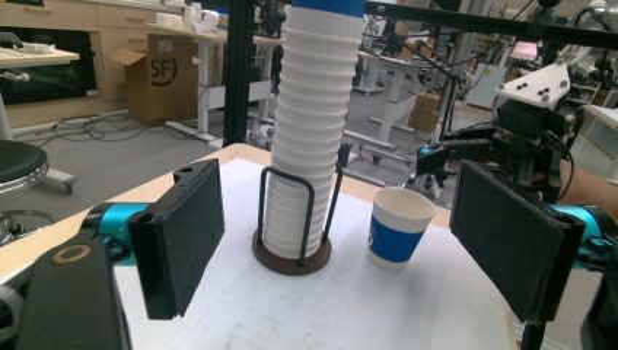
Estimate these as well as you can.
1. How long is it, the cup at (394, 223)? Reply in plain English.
around 4.4 inches
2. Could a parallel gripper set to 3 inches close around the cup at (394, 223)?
Yes.
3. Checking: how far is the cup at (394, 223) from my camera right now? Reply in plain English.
15.1 inches.
